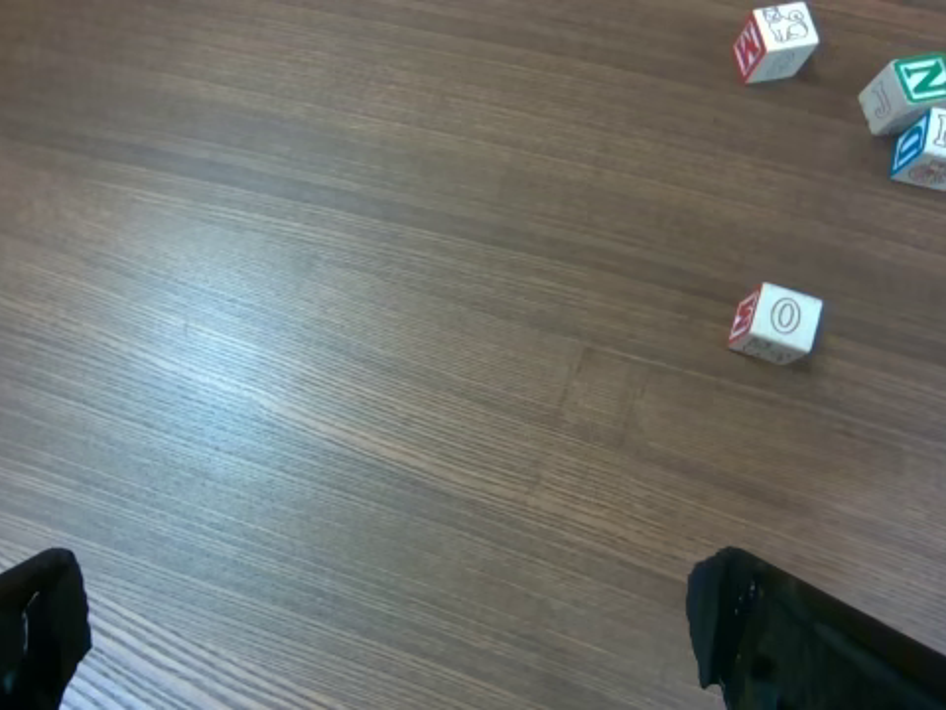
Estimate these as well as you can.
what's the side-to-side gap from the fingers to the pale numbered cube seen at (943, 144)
30.3 cm to the right
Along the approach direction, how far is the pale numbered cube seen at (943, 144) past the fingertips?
29.9 cm
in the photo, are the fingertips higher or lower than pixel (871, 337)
lower
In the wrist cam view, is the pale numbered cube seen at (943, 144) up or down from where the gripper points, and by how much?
2.3 cm up
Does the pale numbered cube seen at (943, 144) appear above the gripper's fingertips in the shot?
yes
